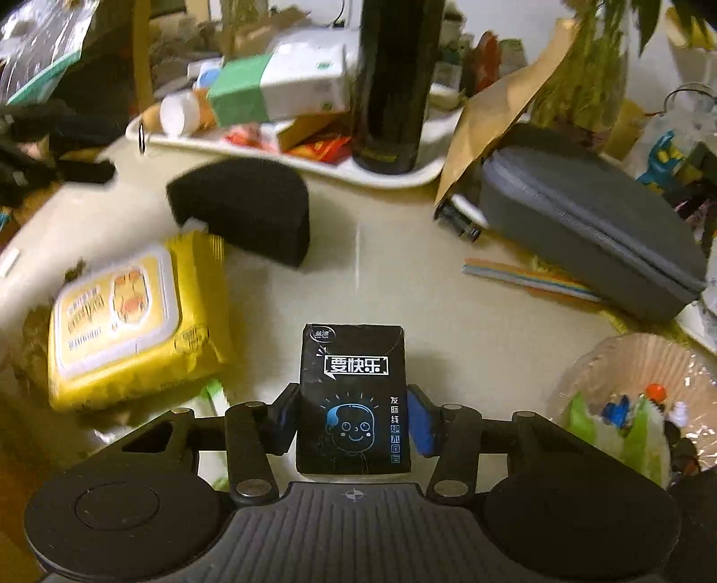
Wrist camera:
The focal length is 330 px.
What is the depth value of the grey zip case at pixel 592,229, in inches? Roughly 7.0 inches.
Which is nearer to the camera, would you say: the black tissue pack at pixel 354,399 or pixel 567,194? The black tissue pack at pixel 354,399.
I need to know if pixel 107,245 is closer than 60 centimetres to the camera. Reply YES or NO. YES.
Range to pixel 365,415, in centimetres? Roughly 12.8 centimetres.
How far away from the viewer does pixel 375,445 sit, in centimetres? Roughly 12.2 centimetres.
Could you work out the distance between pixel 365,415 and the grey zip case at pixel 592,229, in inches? Roughly 7.3 inches.
